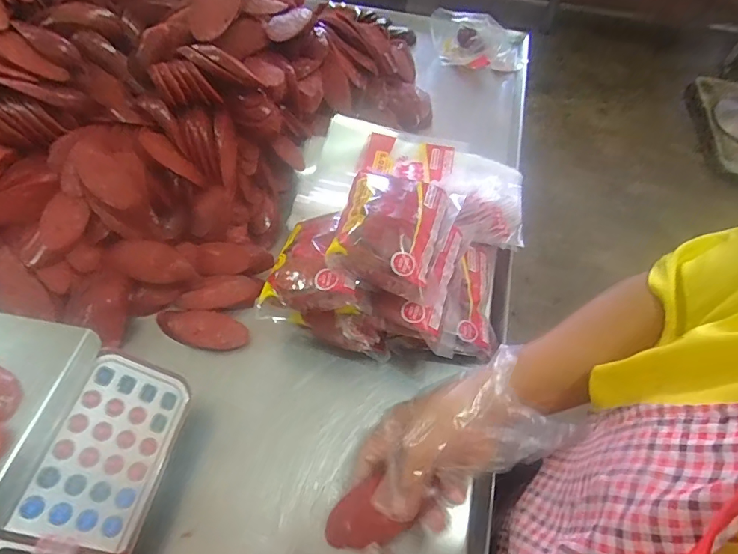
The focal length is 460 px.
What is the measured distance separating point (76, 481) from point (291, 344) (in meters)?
0.207

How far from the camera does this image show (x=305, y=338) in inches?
18.42

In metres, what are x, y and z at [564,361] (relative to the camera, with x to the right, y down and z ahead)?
(0.150, 0.065, 0.350)

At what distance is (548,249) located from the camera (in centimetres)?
167.4

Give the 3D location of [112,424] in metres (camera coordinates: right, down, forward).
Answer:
(-0.199, 0.114, 0.354)

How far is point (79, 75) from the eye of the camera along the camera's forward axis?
52.3 cm

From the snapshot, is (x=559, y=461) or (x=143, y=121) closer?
(x=559, y=461)

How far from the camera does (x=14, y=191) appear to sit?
1.476 ft

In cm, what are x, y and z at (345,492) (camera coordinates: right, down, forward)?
(-1.9, 17.4, 36.8)

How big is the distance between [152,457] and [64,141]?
0.342 metres

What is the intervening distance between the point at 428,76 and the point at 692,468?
68.9 cm

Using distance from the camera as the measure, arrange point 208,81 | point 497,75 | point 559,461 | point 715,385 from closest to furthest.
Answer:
point 715,385, point 559,461, point 208,81, point 497,75

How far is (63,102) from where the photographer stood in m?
0.502

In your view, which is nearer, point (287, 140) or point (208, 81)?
point (208, 81)

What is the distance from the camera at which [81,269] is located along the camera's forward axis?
46.3 centimetres

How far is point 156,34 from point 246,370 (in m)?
0.392

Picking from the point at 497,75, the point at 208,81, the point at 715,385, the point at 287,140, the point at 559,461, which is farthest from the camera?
the point at 497,75

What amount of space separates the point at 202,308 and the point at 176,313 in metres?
0.028

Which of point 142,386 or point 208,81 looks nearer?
point 142,386

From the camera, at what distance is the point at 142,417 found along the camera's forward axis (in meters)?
0.369

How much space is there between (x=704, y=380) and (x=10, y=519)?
42.5cm

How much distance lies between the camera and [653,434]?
238 mm

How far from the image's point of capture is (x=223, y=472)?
395mm
